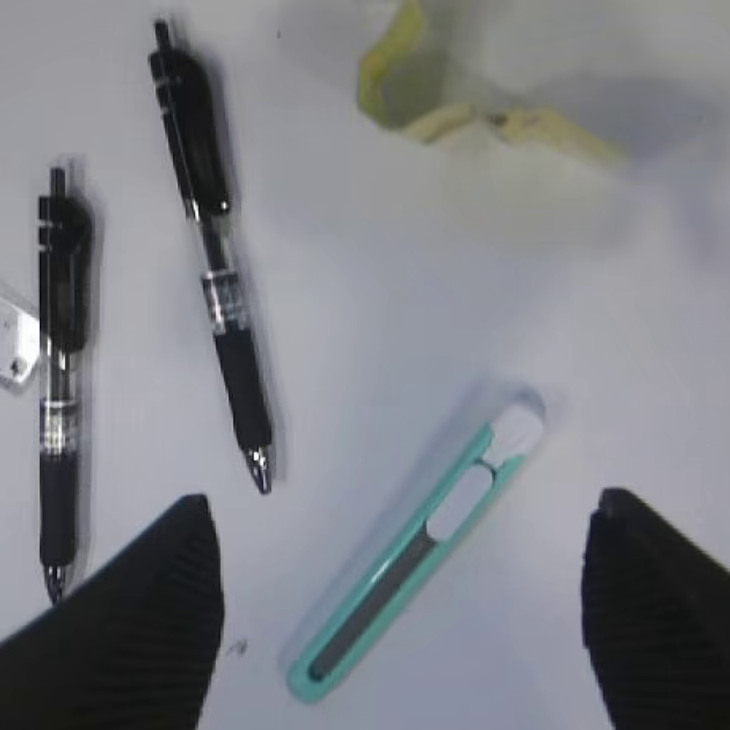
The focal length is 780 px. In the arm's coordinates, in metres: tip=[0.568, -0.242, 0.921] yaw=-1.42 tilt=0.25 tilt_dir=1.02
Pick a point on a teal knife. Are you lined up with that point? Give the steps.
Teal knife: pixel (426, 556)
Going straight down, the gripper lands at: (468, 326)
Offset right in the image ≈ -0.011 m
Offset up in the image ≈ -0.072 m
Image right, in the arm's axes = (cos(yaw), sin(yaw)) = (cos(-1.42), sin(-1.42)) = (0.150, -0.989)
Image up, in the arm's axes = (-sin(yaw), cos(yaw)) = (0.989, 0.150)
Move = offset right * image right + offset up * image up = -0.011 * (0.150, -0.989) + (-0.072) * (0.989, 0.150) = (-0.073, 0.000) m
Goal = tip + move = (0.568, -0.242) + (-0.073, 0.000) = (0.495, -0.242) m
Distance to move = sqrt((-0.073)^2 + 0.000^2) = 0.073 m
Lined up (within 0.02 m)? 0.073 >= 0.02, so no
